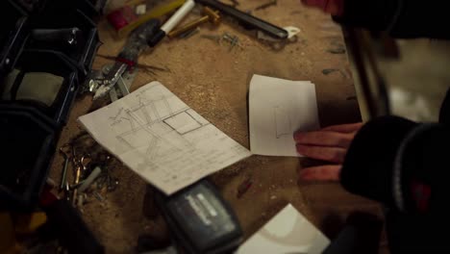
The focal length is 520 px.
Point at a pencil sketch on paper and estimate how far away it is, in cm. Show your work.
Position in the image: (162, 138)
Edges: (82, 116), (241, 159)
Size in the image = √((241 − 82)² + (159 − 116)²) = 165 px
Physical size ≈ 19.6 cm
Distance = focal length × physical size ÷ size in the image = 520 × 19.6 ÷ 165 = 61.8 cm
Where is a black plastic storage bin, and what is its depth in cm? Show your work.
Position in the image: (66, 21)
Edges: (42, 11), (93, 58)
Size in the image = √((93 − 42)² + (58 − 11)²) = 69 px
Physical size ≈ 9.0 cm
Distance = focal length × physical size ÷ size in the image = 520 × 9.0 ÷ 69 = 67.8 cm
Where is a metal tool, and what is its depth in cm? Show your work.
Position in the image: (128, 56)
Edges: (95, 99), (155, 19)
Size in the image = √((155 − 95)² + (99 − 19)²) = 100 px
Physical size ≈ 13.7 cm
Distance = focal length × physical size ÷ size in the image = 520 × 13.7 ÷ 100 = 71.2 cm
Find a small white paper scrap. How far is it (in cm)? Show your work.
Position in the image: (280, 114)
Edges: (267, 155), (291, 81)
Size in the image = √((291 − 267)² + (155 − 81)²) = 78 px
Physical size ≈ 9.9 cm
Distance = focal length × physical size ÷ size in the image = 520 × 9.9 ÷ 78 = 66.0 cm
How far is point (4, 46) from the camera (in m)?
0.572
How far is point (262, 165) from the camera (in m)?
0.614
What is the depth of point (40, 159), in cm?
57.2
